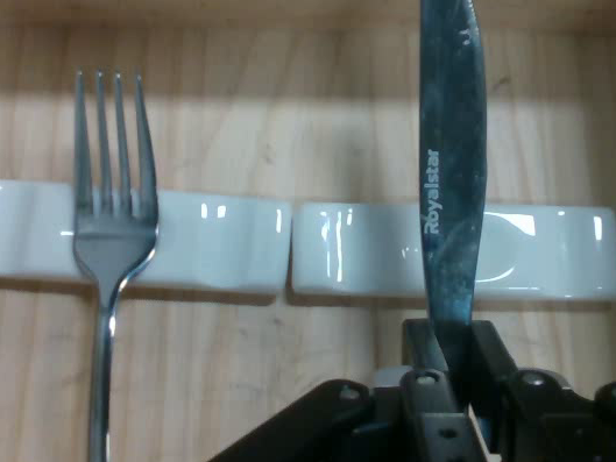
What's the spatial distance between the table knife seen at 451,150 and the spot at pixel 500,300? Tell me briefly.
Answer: Best guess: 3.7 inches.
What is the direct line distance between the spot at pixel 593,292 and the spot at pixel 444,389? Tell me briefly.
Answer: About 5.1 inches apart.
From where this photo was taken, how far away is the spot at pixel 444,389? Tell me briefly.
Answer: Maybe 5.2 inches.
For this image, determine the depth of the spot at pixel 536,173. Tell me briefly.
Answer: Roughly 10.3 inches from the viewpoint.
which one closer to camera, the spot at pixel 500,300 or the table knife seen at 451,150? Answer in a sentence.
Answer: It looks like the table knife seen at 451,150 is nearer.
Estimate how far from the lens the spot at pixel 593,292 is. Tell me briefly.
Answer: Roughly 9.5 inches.
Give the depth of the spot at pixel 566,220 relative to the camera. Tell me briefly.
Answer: Roughly 9.7 inches from the viewpoint.
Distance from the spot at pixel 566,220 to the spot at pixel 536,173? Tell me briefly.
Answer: Best guess: 1.0 inches.
